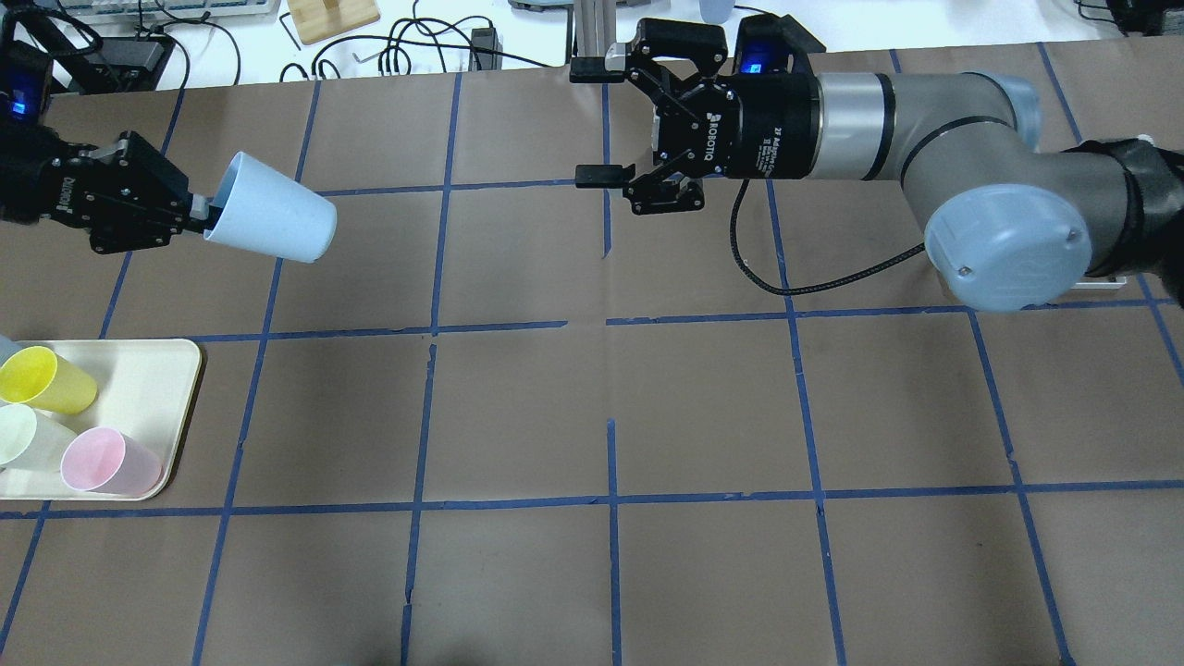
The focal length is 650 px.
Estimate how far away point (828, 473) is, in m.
0.78
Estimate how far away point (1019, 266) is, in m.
0.37
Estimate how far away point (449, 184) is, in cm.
99.2
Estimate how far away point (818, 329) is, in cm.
86.4
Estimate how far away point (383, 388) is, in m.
0.86
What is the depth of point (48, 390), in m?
0.81
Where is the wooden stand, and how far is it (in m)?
(314, 20), 1.260 m
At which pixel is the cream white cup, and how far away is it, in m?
(30, 438), 0.777 m
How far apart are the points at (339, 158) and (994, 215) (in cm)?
94.8
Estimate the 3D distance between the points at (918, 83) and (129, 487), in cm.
94.2
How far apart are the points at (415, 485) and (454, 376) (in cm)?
14.8
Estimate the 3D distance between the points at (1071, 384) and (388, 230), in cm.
95.1
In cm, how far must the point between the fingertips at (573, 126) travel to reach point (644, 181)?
6.9
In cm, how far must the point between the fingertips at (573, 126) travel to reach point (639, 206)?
8.5
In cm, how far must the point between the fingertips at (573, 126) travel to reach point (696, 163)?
9.6
